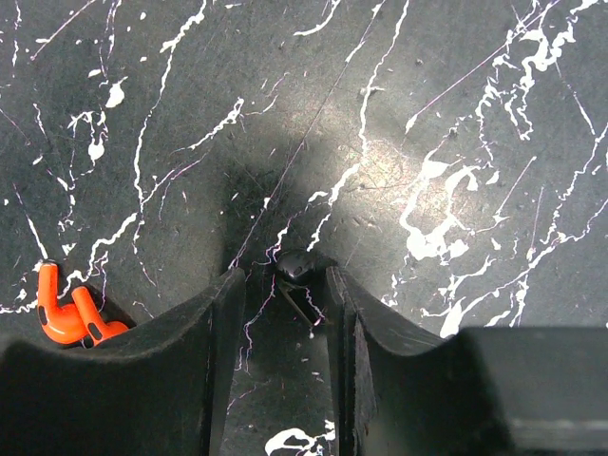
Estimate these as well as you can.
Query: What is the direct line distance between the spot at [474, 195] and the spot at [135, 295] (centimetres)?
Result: 14.4 cm
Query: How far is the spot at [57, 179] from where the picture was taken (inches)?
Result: 5.7 in
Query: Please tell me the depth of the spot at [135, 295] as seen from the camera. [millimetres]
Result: 155 mm
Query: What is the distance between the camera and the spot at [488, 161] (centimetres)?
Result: 14.5 cm
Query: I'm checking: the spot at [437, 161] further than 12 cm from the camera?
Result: yep
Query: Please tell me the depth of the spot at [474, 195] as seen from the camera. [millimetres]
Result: 147 mm
